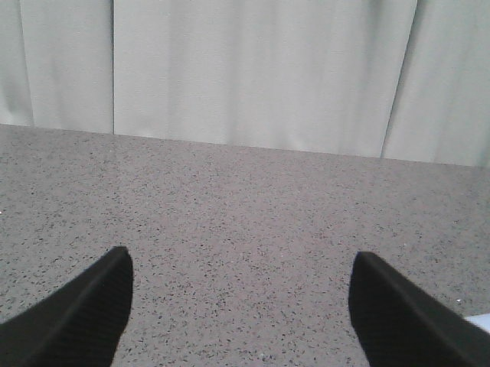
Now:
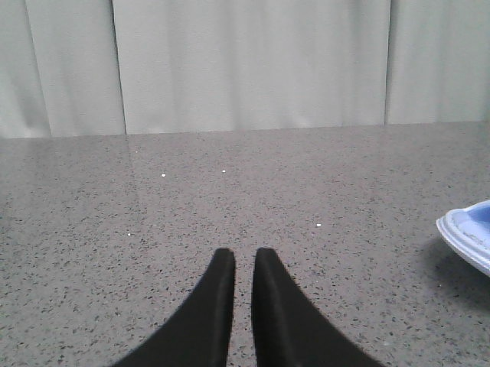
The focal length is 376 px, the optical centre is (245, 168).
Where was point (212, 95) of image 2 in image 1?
[208, 106]
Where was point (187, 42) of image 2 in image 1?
[189, 49]
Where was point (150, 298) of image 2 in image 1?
out of view
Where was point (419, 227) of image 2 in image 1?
hidden
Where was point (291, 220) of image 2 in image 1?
[271, 287]
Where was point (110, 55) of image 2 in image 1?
[105, 51]
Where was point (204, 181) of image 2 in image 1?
[188, 216]
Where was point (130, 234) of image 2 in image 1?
hidden
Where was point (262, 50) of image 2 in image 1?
[268, 66]
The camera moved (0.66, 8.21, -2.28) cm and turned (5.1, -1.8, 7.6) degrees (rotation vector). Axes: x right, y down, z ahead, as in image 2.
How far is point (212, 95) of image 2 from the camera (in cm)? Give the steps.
In image 1: (208, 106)
Lens distortion: small
Corrected for the turn = (208, 106) rotated by (-5.1, 1.8, -7.6) degrees = (215, 145)
Shift in y = 145 − 95 = 50 px
Pixels from centre = 145 − 168 = -23 px
Depth = (focal length × move down − pixels from centre × move ahead) / shift = (376 × 8.21 − (-23) × (-2.28)) / 50 = (3086.96 − 52.44) / 50 = 3034.52 / 50 = 60.7 cm
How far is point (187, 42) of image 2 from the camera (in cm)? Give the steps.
In image 1: (189, 49)
Lens distortion: small
Corrected for the turn = (189, 49) rotated by (-5.1, 1.8, -7.6) degrees = (190, 93)
Shift in y = 93 − 42 = 51 px
Pixels from centre = 93 − 168 = -75 px
Depth = (focal length × move down − pixels from centre × move ahead) / shift = (376 × 8.21 − (-75) × (-2.28)) / 51 = (3086.96 − 171) / 51 = 2915.96 / 51 = 57.2 cm
